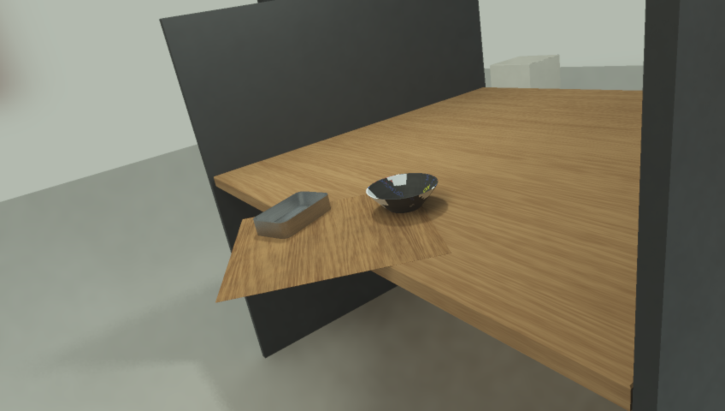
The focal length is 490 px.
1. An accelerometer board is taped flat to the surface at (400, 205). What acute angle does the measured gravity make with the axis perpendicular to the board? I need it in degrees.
Around 49 degrees.
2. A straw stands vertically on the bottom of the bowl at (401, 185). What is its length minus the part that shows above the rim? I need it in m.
Around 0.038 m.
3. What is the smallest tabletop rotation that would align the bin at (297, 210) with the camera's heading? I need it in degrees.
Around 37 degrees.
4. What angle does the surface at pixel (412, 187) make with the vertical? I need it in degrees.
Around 42 degrees.
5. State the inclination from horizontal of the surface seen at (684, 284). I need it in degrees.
Around 90 degrees.
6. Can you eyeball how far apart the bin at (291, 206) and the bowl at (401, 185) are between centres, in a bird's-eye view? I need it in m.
Around 0.212 m.
